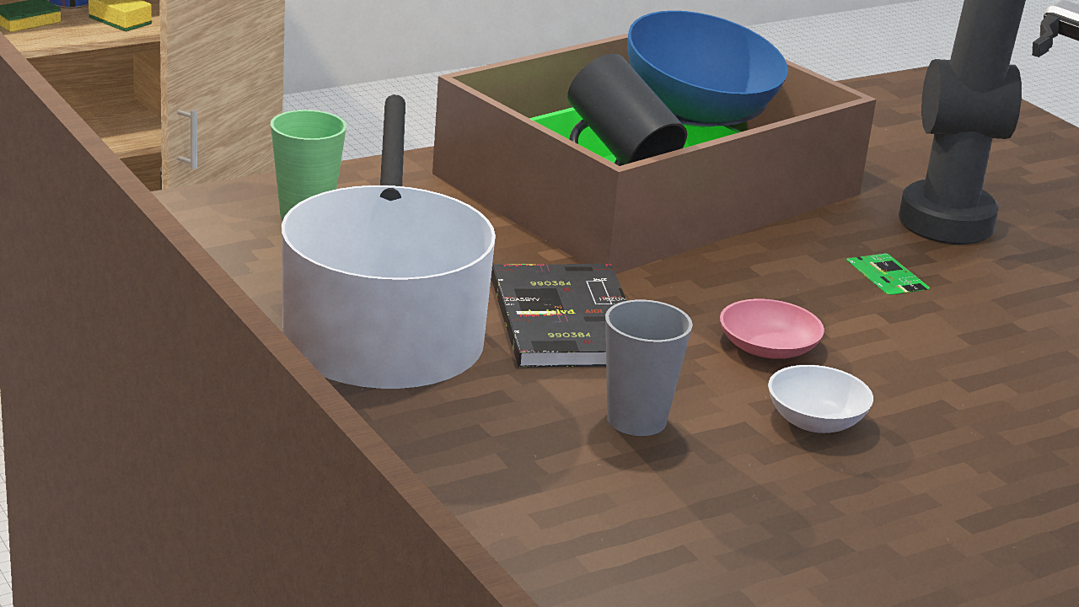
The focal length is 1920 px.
As far as I can tell, the cup at pixel x=306, y=154 is 6.6 feet from the camera.
The depth of the mug at pixel x=623, y=111 is 6.6 feet.
From where the picture was taken, pixel x=124, y=91 is about 11.8 feet away.
The scene depth at the bowl at pixel x=819, y=398 is 5.9 feet.
Between pixel x=969, y=220 and pixel x=282, y=448, the greater distance from the camera belongs to pixel x=969, y=220.
